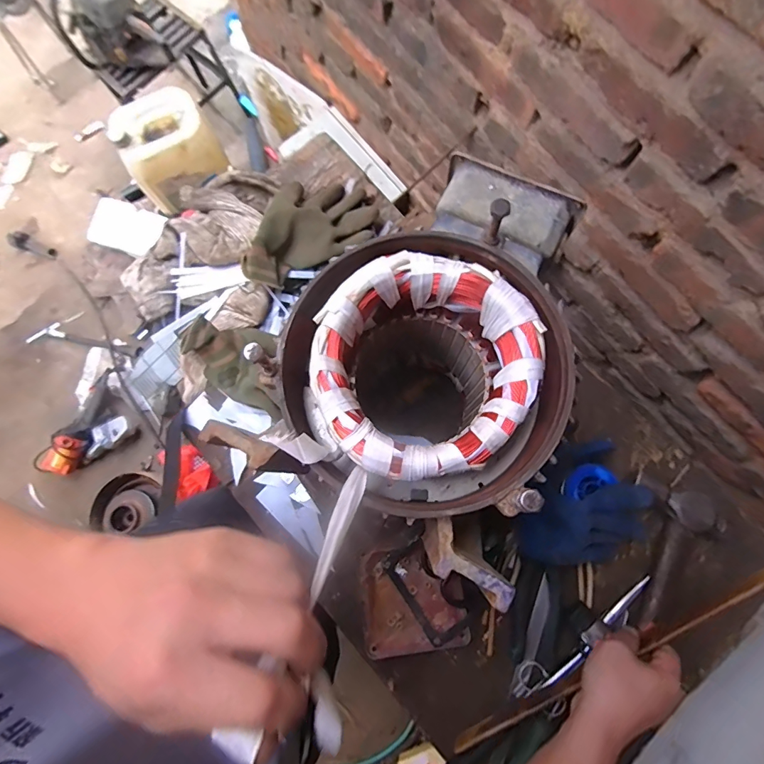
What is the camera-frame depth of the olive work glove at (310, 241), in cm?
60.6
